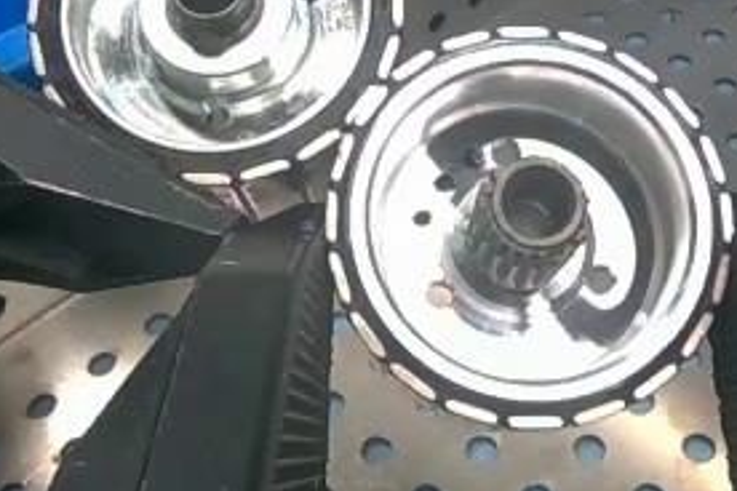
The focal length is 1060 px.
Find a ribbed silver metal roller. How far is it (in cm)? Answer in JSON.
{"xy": [527, 204], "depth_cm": 9.3}
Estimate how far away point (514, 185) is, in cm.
9.2
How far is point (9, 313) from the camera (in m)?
0.251
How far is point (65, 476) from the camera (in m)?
0.066
